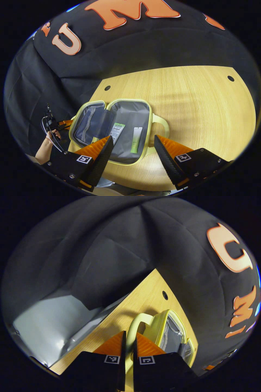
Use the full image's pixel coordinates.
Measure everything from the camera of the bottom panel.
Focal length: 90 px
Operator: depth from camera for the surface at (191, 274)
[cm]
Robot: About 39.7 centimetres
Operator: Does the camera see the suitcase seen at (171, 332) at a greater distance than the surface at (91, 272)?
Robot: No
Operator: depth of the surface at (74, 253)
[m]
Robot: About 0.344 metres
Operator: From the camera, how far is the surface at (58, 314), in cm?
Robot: About 57.7 centimetres
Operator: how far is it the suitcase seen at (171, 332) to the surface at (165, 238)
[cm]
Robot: About 50.0 centimetres
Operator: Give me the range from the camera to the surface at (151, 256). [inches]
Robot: About 18.7 inches
